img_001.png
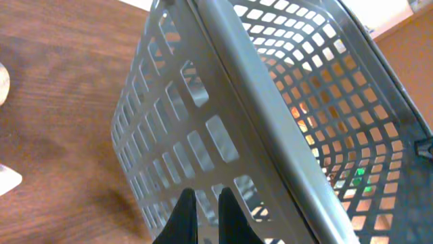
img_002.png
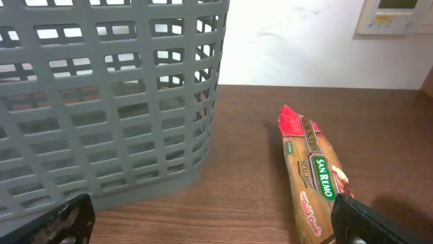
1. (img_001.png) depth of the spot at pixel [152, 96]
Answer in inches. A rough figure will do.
7 inches
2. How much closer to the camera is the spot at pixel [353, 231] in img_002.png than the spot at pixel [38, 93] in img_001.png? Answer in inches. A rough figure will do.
8 inches
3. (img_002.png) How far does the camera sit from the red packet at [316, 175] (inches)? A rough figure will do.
11 inches
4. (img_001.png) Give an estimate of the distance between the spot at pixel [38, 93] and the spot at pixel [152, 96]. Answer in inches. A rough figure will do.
9 inches
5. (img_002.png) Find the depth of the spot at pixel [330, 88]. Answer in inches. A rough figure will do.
24 inches
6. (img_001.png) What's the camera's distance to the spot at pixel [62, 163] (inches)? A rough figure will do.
11 inches
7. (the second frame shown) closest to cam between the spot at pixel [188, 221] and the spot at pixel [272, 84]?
the spot at pixel [188, 221]
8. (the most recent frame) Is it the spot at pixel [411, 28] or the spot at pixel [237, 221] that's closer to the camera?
the spot at pixel [237, 221]
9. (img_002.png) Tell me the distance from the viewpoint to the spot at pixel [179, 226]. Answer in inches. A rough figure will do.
10 inches
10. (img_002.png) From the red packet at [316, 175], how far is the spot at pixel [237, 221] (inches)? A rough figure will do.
4 inches
